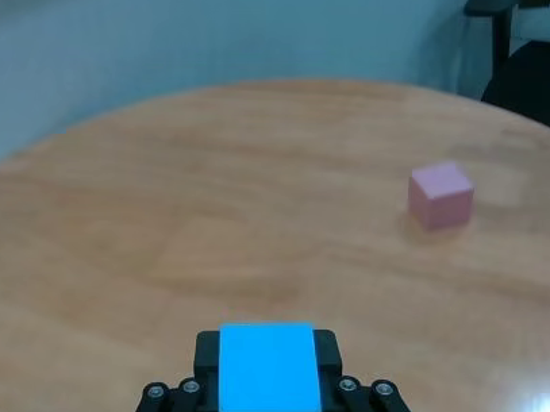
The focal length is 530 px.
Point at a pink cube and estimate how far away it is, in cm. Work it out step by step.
Position in the image: (442, 191)
Opposite edges: (408, 195), (472, 195)
Size in the image = 472 - 408 = 64 px
Actual size ≈ 4.0 cm
Distance = focal length · actual size / size in the image = 530 · 4.0 / 64 = 33.1 cm
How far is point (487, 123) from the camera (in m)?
0.44
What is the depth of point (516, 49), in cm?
125.7
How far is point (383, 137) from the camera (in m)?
0.44
